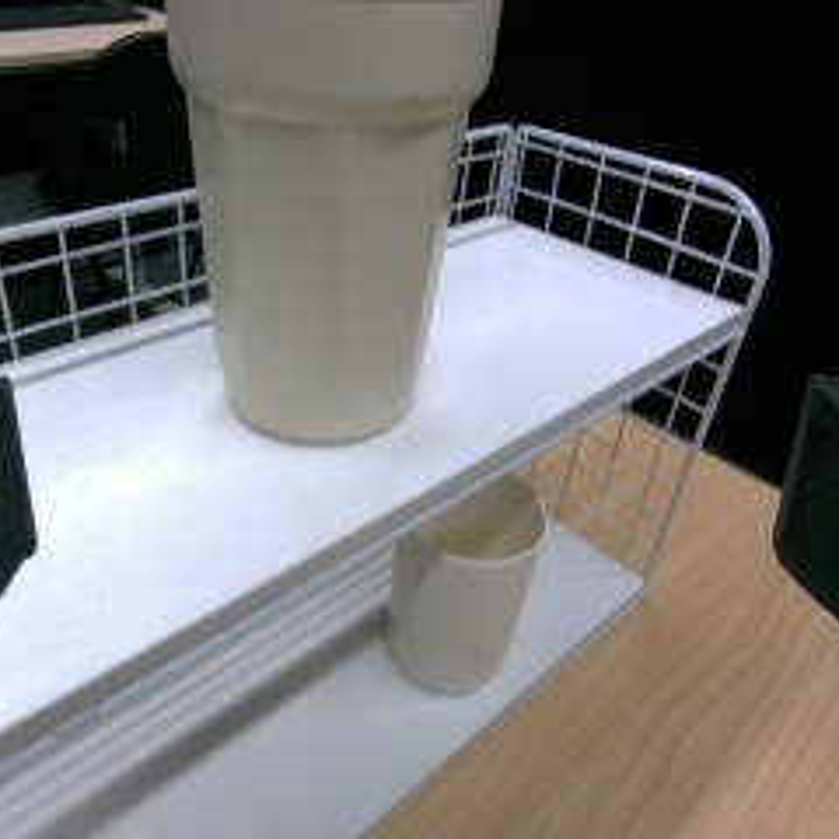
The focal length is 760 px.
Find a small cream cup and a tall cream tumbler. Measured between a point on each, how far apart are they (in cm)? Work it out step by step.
Small cream cup: pixel (459, 606), depth ≈ 34.3 cm
Tall cream tumbler: pixel (337, 225), depth ≈ 20.3 cm
Offset in the image plane ≈ 14.7 cm
Depth offset = 34.3 − 20.3 = 14.0 cm
Straight-line distance = √(offset in the image plane² + depth offset²) = √(14.7² + 14.0²) = 20.3 cm
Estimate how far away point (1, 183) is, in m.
1.901
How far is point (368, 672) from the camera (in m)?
0.397
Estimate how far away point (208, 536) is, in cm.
21.5
